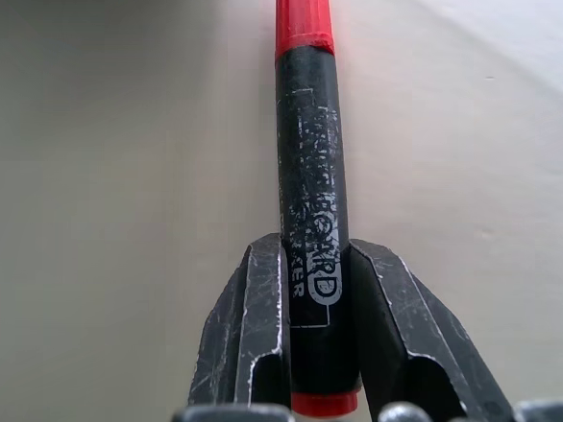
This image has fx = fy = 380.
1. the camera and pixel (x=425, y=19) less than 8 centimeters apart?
no
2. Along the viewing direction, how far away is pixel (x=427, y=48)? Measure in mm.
It's roughly 131 millimeters from the lens.
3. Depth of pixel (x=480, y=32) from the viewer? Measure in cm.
Depth: 13.7 centimeters.
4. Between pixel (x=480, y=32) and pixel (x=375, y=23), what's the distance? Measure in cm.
I get 4.1 centimeters.
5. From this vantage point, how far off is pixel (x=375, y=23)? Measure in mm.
It's roughly 130 millimeters from the lens.
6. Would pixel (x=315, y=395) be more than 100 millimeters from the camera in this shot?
no
